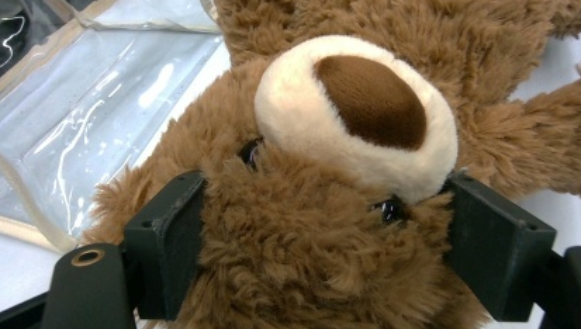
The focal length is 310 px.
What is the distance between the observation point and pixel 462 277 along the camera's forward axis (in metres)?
0.082

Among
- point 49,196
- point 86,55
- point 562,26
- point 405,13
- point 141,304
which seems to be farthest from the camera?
point 86,55

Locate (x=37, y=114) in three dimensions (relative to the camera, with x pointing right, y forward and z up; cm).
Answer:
(-24.1, 29.1, 4.8)

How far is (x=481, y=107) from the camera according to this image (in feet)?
0.431

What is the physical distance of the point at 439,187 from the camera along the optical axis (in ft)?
0.283

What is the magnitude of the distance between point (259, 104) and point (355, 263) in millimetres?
50

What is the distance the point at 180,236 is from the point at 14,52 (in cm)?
38.8

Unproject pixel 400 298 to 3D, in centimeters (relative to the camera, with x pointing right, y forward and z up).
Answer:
(3.0, 8.2, -3.7)

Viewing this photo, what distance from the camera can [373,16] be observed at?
12.9cm

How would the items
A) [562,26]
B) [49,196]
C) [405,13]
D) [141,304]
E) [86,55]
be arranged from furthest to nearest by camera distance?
[86,55] > [49,196] > [562,26] > [405,13] > [141,304]

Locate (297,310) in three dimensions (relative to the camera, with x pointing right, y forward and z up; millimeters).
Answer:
(2, 80, -38)

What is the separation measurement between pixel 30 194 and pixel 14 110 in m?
0.123

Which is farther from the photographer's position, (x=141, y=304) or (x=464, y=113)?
(x=464, y=113)

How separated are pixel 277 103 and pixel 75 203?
214 millimetres

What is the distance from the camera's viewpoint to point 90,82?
309mm

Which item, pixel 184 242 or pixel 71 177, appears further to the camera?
pixel 71 177

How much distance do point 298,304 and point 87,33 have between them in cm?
42.5

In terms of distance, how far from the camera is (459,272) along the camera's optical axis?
0.083 m

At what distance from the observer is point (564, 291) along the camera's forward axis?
60mm

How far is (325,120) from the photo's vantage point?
7.9cm

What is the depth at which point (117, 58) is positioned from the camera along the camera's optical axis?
325 mm

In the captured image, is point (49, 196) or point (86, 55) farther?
point (86, 55)
